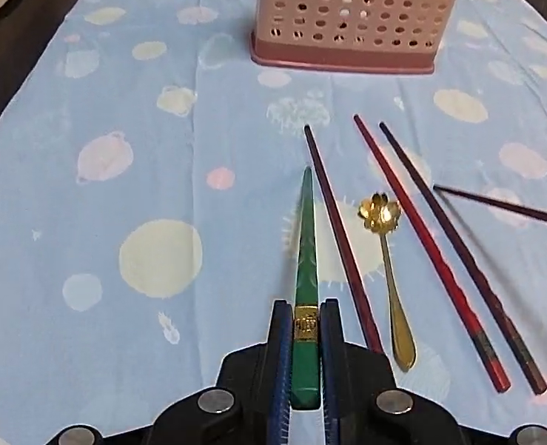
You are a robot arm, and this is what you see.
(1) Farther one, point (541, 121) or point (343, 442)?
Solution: point (541, 121)
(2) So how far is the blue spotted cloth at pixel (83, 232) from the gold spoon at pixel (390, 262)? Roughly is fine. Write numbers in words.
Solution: nineteen centimetres
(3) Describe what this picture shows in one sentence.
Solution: A gripper holds a tapered stick above a patterned cloth where more thin sticks, a small utensil and part of a perforated container can be seen.
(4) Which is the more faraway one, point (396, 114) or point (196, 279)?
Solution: point (396, 114)
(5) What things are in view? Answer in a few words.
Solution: Chopstick-like sticks, spoon, perforated container, cloth, gripper
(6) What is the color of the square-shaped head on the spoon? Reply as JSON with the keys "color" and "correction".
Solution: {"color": "gold", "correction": "The spoon's head is flower-shaped, not square."}
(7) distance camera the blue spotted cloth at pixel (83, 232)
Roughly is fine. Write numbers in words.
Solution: twenty-seven centimetres
